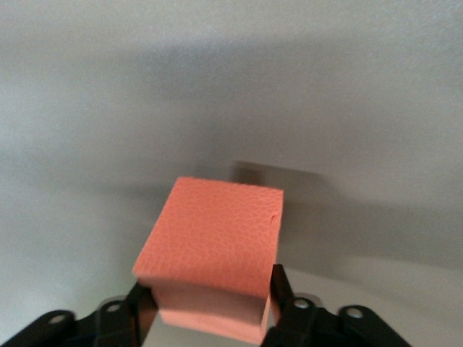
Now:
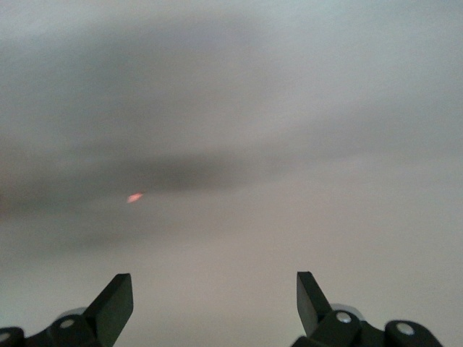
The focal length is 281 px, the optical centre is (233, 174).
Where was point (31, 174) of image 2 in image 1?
[443, 170]
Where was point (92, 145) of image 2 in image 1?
out of view
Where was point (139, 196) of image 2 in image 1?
out of view
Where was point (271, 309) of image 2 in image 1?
out of view
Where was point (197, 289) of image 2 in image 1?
out of view
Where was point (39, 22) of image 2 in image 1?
out of view
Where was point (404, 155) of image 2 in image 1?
out of view
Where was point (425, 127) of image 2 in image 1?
out of view
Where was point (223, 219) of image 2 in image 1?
out of view
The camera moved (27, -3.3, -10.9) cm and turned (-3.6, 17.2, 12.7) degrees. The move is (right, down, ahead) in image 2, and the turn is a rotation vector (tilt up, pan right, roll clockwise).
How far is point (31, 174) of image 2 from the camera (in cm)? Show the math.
In image 1: (443, 170)
Lens distortion: small
Without the rotation = (443, 170) rotated by (3.6, -17.2, -12.7) degrees = (328, 123)
Shift in x = 328 - 31 = 297 px
Pixels from centre = 328 - 233 = 95 px
Depth = (focal length * move right - pixels from centre * move ahead) / shift = (281 * 27 - 95 * (-10.9)) / 297 = (7587 - (-1035.5)) / 297 = 8622.5 / 297 = 29.0 cm
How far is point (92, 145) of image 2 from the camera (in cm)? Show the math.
In image 1: out of view, so can't triangulate
Depth by eye: about 27.1 cm
